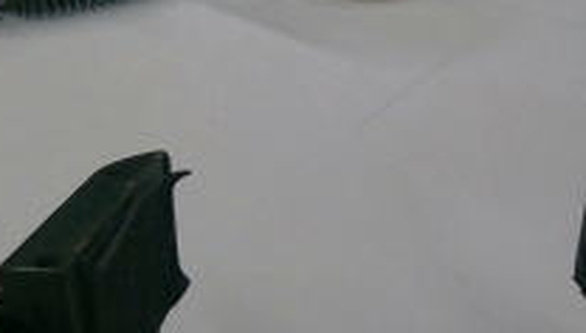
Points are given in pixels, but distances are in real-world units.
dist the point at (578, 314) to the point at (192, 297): 0.112 meters
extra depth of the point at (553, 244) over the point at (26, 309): 0.118 meters
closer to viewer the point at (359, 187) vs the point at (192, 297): the point at (192, 297)
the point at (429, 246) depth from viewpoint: 0.193 meters
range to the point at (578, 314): 0.167 meters
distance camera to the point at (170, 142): 0.253 meters
